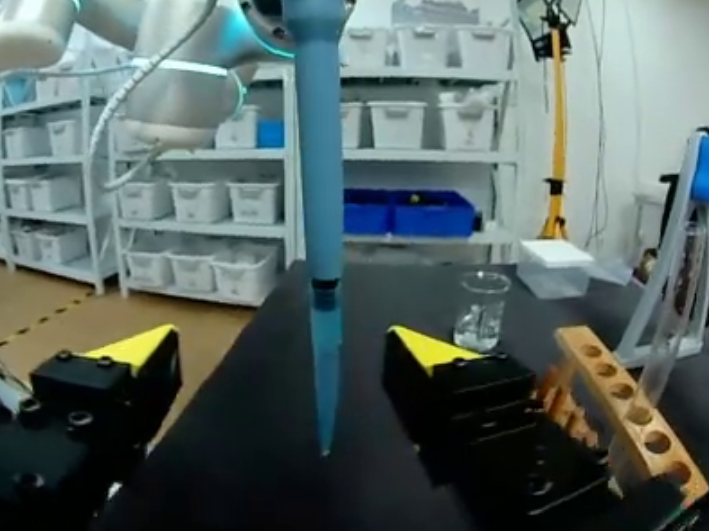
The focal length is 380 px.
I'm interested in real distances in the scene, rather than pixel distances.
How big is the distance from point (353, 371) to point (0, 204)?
10.898ft

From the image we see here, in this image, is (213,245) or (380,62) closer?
(380,62)

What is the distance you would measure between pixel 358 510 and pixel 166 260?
2152 mm

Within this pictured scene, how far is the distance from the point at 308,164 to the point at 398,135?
1.82 meters

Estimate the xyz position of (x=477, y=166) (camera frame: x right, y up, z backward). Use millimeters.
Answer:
(808, 597, -2297)

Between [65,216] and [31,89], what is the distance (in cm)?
129.5

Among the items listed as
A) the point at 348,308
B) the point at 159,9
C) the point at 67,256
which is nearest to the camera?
the point at 159,9

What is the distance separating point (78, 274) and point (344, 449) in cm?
271.1

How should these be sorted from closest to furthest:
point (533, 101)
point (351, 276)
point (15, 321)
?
point (351, 276), point (15, 321), point (533, 101)

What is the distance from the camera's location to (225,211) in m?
2.13

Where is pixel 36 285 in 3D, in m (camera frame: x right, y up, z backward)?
(-2.305, -0.270, -2.100)

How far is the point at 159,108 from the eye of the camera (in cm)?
30.0

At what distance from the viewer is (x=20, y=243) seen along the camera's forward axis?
220.4 centimetres

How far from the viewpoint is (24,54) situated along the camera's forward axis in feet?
0.95

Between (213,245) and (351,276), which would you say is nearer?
(351,276)

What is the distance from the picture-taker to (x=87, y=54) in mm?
1678

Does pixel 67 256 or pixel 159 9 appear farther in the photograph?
pixel 67 256

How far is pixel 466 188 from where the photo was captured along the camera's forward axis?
2347 mm

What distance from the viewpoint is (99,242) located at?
225.1cm

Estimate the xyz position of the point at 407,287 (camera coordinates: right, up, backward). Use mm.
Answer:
(91, -38, -647)

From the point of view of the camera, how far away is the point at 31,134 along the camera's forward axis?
6.441 ft

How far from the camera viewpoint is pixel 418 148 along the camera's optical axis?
5.958ft

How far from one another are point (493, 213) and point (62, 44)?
2398 mm
